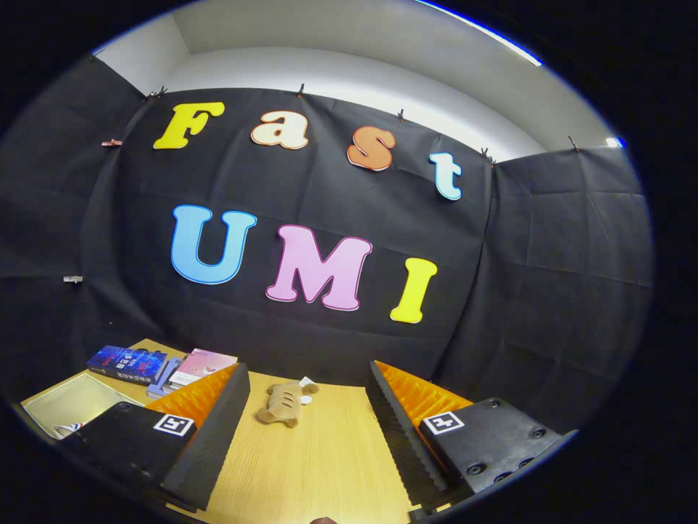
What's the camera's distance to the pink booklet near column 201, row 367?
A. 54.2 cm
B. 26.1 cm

A

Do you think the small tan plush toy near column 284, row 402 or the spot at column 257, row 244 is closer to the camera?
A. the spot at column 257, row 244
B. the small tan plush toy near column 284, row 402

B

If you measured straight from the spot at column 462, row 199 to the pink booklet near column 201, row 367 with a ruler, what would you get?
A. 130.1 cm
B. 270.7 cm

A

